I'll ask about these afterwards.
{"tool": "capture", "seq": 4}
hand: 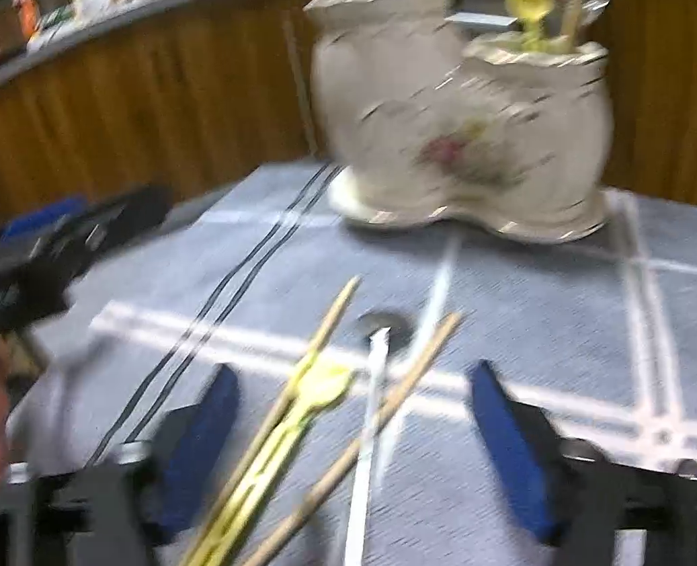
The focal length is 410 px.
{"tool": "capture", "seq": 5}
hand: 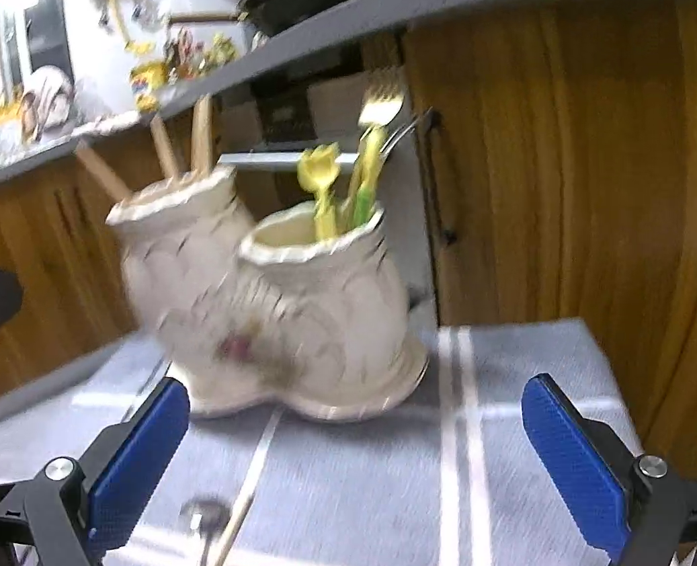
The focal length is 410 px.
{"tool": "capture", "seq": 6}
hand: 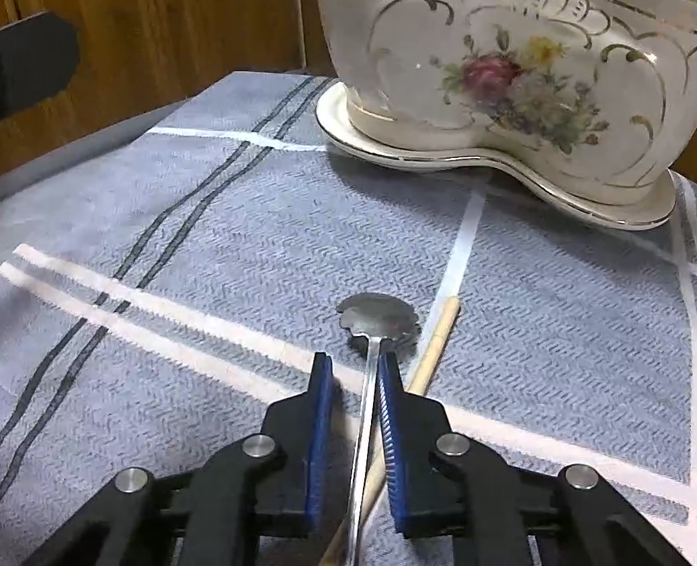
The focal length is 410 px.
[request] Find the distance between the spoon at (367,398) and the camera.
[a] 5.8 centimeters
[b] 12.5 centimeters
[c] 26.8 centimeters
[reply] [b] 12.5 centimeters
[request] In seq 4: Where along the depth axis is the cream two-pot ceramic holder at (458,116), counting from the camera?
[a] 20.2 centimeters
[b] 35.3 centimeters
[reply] [a] 20.2 centimeters
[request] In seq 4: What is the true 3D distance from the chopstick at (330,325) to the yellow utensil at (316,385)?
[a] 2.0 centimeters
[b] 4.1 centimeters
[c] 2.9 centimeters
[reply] [b] 4.1 centimeters
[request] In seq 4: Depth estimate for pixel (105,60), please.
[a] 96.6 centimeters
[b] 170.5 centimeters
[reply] [a] 96.6 centimeters
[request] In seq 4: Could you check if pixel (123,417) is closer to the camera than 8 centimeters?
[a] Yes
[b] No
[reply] [b] No
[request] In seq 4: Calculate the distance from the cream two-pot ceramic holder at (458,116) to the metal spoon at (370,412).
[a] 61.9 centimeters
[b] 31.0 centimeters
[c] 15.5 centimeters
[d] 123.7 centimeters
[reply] [c] 15.5 centimeters
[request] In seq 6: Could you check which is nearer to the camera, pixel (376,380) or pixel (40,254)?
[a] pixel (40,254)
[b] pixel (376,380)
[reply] [b] pixel (376,380)
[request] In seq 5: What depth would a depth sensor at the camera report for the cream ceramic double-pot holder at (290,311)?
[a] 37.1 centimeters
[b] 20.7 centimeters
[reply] [b] 20.7 centimeters
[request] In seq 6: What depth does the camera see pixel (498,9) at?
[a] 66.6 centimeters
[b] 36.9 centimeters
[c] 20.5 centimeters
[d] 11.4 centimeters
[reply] [d] 11.4 centimeters
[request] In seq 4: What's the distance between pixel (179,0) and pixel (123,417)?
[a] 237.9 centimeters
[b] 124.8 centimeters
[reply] [b] 124.8 centimeters
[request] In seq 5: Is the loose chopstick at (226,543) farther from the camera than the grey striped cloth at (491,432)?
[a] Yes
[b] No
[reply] [b] No
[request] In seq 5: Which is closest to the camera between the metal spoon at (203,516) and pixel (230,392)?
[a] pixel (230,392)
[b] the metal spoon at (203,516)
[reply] [b] the metal spoon at (203,516)
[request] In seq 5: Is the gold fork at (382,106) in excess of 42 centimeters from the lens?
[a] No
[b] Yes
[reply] [a] No
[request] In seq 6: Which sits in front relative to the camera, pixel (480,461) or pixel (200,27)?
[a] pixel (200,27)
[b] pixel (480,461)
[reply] [b] pixel (480,461)
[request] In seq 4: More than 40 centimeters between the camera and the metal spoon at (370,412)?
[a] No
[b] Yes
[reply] [a] No
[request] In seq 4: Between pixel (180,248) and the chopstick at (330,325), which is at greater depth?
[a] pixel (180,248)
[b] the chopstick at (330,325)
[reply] [a] pixel (180,248)
